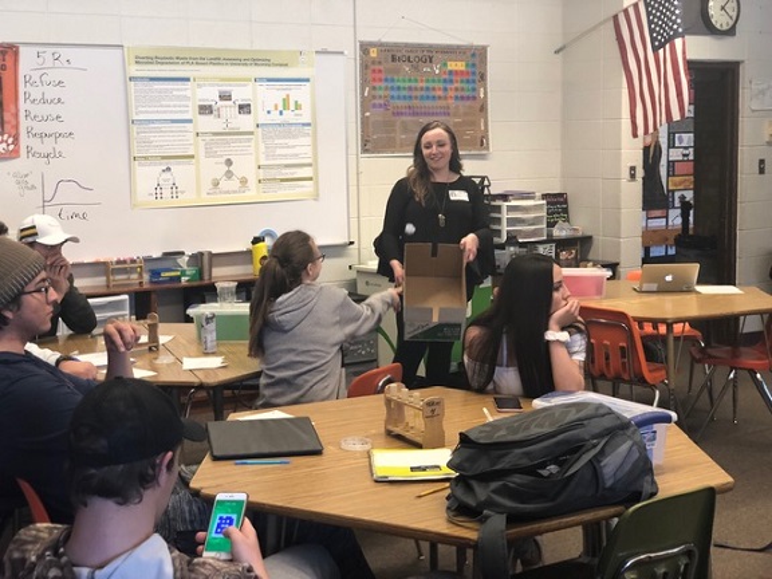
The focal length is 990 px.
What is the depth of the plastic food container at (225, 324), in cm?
437.5
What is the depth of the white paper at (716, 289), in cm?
552.0
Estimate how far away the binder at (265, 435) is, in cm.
284.0
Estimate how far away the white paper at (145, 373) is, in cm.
381.6
